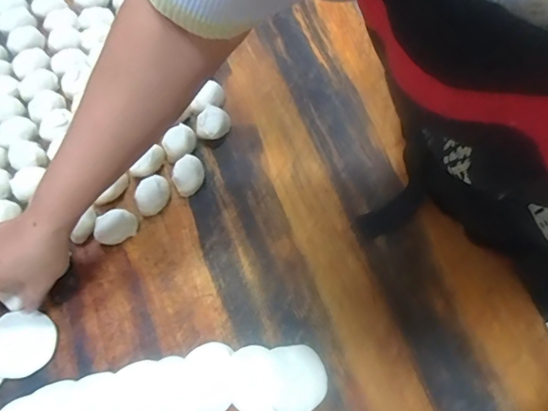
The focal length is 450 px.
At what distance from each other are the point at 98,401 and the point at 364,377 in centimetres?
27.8

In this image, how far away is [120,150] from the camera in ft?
1.305

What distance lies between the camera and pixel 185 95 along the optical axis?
0.397 metres

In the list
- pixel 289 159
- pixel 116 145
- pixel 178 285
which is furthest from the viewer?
pixel 289 159

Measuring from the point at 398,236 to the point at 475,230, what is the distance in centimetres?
10.4

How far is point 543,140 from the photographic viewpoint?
0.219 meters

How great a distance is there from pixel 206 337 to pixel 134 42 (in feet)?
0.986

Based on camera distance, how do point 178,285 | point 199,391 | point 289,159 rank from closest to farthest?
point 199,391 → point 178,285 → point 289,159

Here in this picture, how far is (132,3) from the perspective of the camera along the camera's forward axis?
0.362 metres

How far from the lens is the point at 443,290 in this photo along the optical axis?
0.496 m

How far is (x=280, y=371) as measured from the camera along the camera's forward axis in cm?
46.2

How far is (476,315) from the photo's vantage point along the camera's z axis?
47.8 centimetres

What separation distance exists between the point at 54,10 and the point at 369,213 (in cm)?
54.9

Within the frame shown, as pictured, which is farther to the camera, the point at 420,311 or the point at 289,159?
the point at 289,159

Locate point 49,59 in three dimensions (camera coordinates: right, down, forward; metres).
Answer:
(-0.313, -0.203, 0.659)

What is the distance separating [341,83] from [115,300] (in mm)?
411

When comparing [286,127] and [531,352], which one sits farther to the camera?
[286,127]

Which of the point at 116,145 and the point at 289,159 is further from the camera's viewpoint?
the point at 289,159

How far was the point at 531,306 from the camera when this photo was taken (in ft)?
1.572

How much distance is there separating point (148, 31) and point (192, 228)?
0.825 ft

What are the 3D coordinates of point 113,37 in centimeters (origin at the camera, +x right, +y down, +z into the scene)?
(-12.7, -13.3, 37.5)

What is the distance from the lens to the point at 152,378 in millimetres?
461

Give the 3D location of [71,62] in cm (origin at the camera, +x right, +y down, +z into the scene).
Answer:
(-27.7, -19.5, 64.6)
